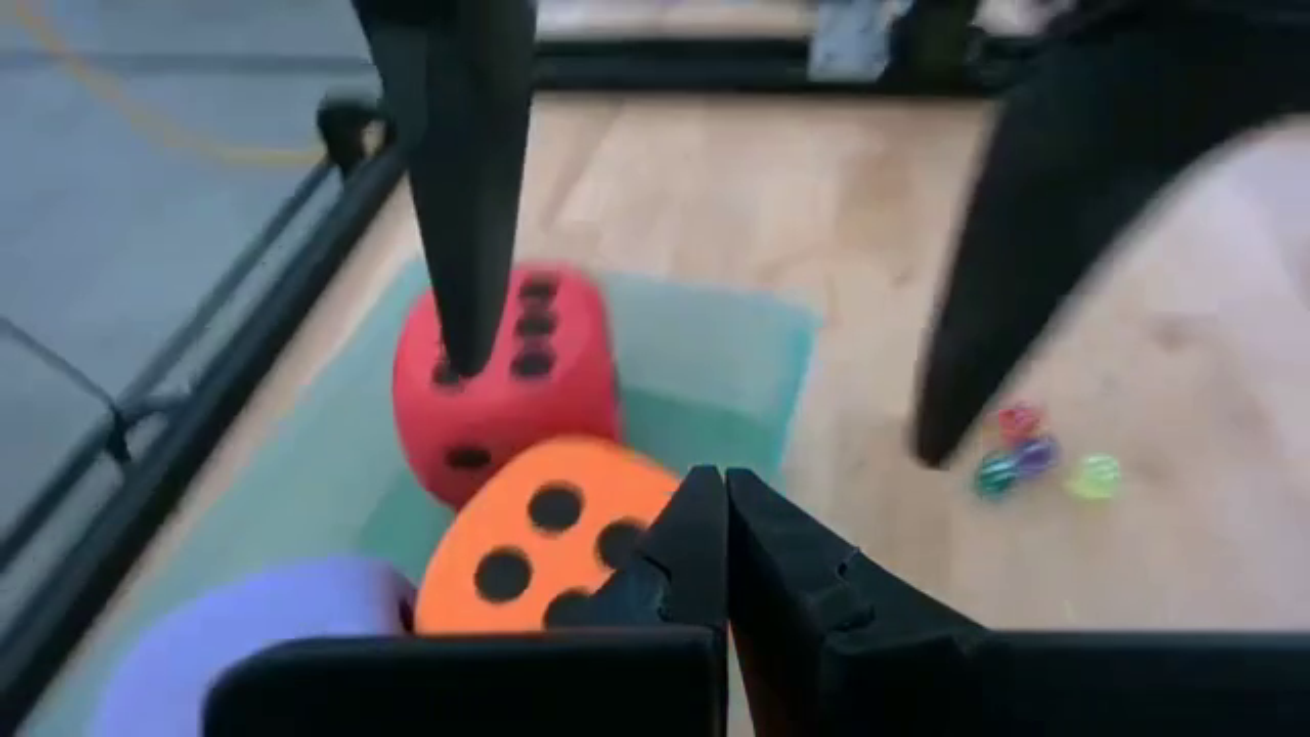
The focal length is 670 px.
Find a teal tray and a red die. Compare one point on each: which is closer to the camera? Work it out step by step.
Teal tray: pixel (324, 498), depth: about 29.7 cm
Red die: pixel (543, 396), depth: about 22.5 cm
Comparison: 22.5 < 29.7
Closer to the camera: red die
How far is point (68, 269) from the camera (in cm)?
176.2
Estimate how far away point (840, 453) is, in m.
0.293
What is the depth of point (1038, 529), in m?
0.265
